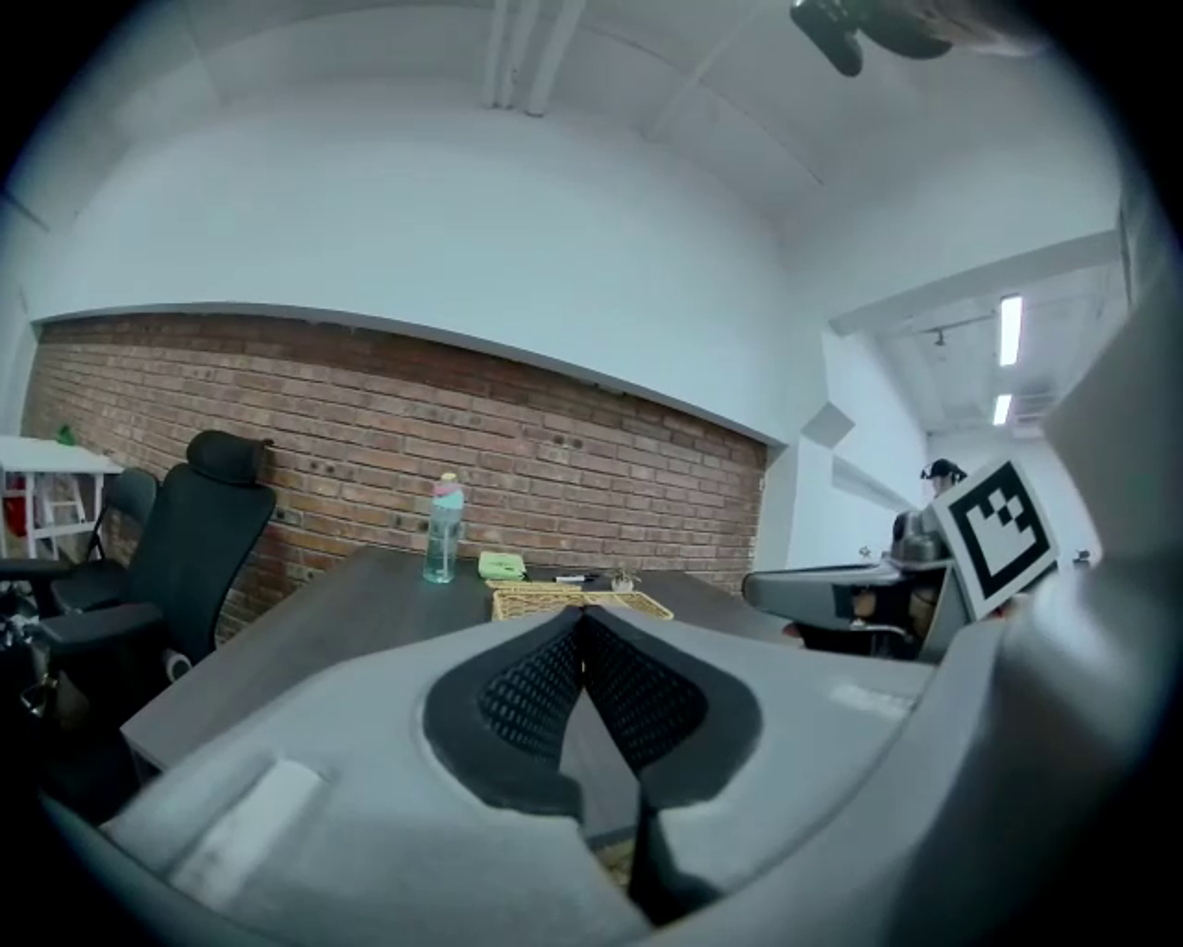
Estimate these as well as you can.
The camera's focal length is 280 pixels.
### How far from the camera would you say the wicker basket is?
46.9 cm.

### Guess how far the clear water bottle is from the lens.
63.5 cm.

